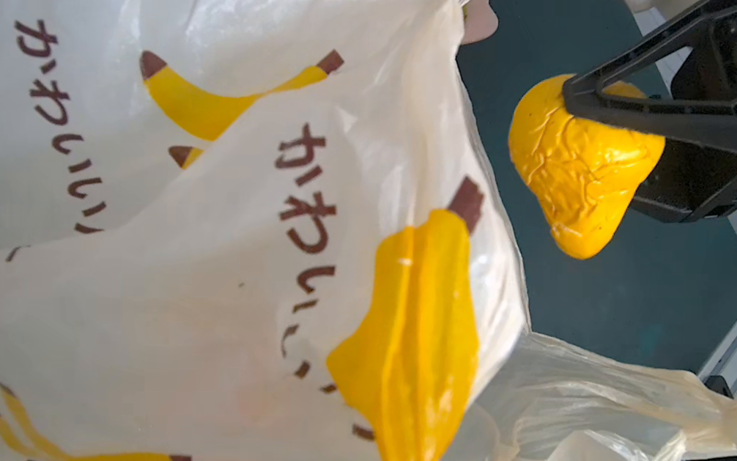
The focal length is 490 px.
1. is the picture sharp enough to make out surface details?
yes, it's mostly clear, with creases and shiny highlights easy to see.
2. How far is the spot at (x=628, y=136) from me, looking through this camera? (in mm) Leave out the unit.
217
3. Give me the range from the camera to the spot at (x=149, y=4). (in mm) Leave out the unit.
146
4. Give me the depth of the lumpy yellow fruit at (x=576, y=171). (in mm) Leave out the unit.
224
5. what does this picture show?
it shows a black gripper holding a lumpy yellow object next to a plastic bag with a banana print.
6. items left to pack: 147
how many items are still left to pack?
there are 147 items left to pack.
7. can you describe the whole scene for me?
a whitish plastic bag printed with yellow bananas and brown japanese writing fills the left side. on the right, a black gripper is holding a wrinkled yellow object above a dark green surface. there's more pale, see-through plastic at the bottom right.
